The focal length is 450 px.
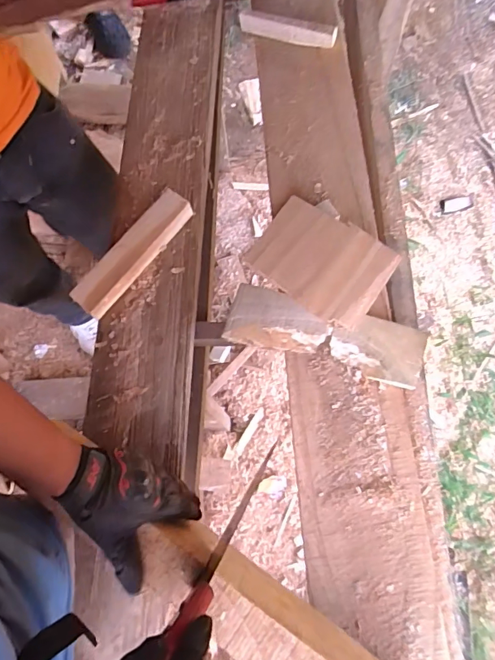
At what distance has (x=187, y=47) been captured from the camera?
0.857m

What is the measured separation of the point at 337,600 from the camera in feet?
1.954

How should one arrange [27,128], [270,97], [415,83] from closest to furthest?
[27,128] → [270,97] → [415,83]

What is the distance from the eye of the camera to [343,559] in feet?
1.998

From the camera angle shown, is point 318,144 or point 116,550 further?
point 318,144

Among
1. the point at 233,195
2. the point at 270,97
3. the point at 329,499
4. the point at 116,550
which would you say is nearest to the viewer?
the point at 116,550

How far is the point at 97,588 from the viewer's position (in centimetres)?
60.7

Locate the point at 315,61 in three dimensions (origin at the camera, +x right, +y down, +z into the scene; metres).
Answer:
(0.125, -0.493, 0.825)

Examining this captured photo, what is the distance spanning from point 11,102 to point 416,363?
28.33 inches

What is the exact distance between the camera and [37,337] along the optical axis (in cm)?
139.2

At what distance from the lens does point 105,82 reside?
1563 millimetres

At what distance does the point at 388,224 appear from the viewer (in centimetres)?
76.1

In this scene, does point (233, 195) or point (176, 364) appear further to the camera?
point (233, 195)

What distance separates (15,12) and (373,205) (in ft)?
1.787

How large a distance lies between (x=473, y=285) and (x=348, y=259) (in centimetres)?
150.8

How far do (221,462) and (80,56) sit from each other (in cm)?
149.2

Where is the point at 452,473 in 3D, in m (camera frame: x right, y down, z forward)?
(0.788, 0.554, 1.731)

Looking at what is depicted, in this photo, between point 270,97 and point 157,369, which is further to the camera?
point 270,97

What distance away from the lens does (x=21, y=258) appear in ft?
2.942

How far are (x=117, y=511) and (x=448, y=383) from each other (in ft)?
5.329

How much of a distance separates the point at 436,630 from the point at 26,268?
3.066 ft

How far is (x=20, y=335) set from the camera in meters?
1.385

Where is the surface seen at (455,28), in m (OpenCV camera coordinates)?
(0.957, -1.386, 2.067)
